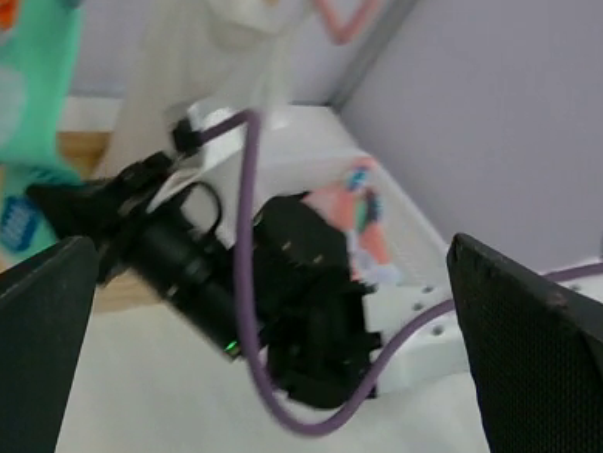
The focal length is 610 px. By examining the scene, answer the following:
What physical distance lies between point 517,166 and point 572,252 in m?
0.156

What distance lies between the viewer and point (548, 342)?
0.097m

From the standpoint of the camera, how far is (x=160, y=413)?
2.053 ft

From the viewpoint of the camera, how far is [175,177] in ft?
1.285

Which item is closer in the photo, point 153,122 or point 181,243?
point 181,243

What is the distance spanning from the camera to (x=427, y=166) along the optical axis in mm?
1111

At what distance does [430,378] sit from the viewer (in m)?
0.444

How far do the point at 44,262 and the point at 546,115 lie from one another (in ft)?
3.099

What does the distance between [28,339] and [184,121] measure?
0.276 meters

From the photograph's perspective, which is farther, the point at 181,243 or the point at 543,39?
the point at 543,39

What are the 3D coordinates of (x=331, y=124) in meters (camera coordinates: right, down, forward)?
(0.058, -0.201, 1.178)

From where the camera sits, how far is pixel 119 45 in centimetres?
87.0

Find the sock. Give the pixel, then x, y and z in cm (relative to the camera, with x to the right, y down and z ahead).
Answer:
(19, 108), at (-19.0, -7.9, 38.8)

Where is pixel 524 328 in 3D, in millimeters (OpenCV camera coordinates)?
(38, 17, 106)

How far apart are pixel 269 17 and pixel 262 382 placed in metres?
0.295

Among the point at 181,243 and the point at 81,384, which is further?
the point at 81,384

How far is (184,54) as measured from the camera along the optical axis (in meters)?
0.604

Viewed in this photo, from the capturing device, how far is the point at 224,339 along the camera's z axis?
41.3 centimetres
